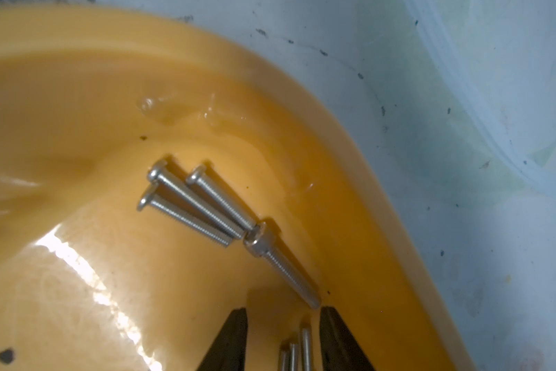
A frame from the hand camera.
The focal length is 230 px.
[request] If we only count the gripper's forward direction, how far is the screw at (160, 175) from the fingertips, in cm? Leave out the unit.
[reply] 1.8
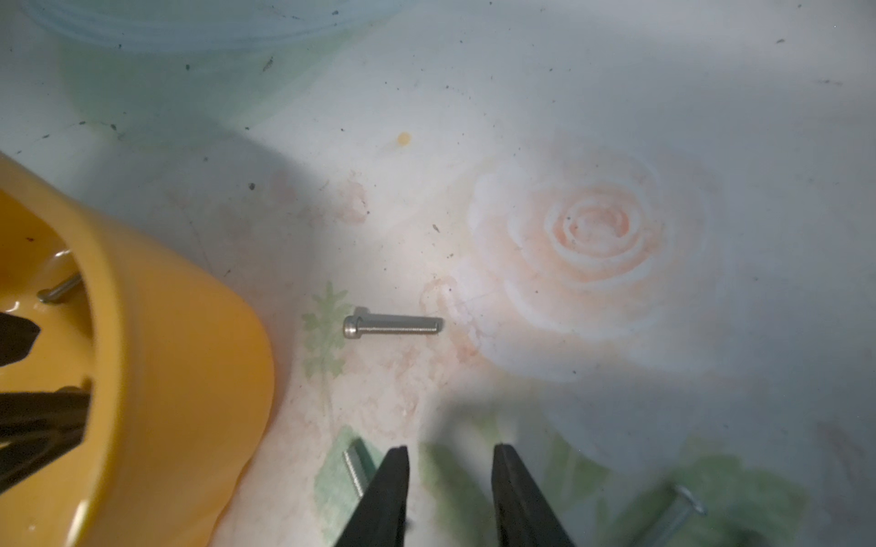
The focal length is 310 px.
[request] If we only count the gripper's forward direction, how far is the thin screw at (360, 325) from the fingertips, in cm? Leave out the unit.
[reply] 3.9
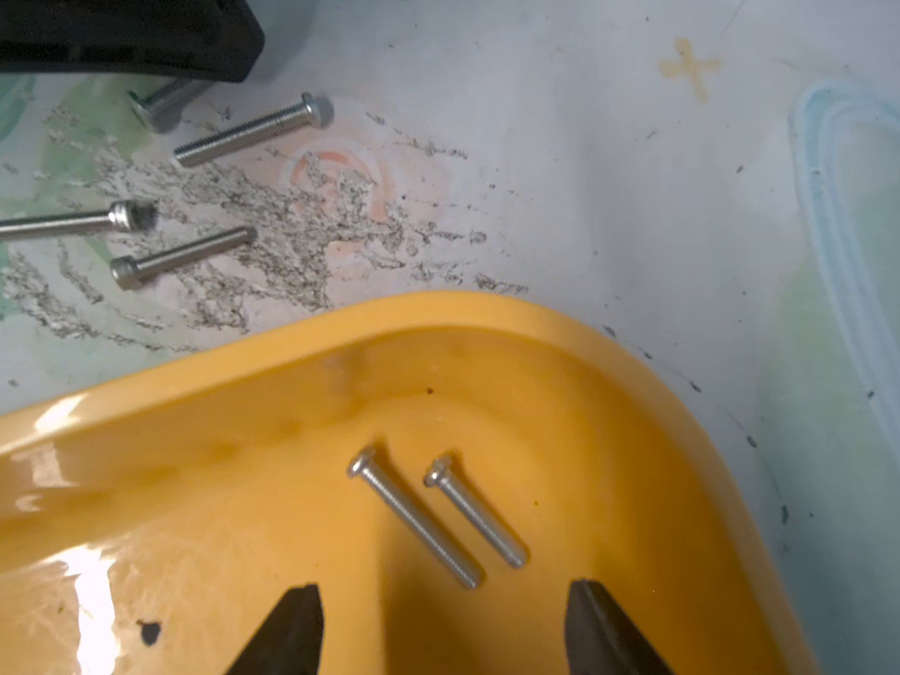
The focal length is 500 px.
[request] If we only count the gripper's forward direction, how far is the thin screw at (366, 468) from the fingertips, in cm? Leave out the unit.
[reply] 4.0
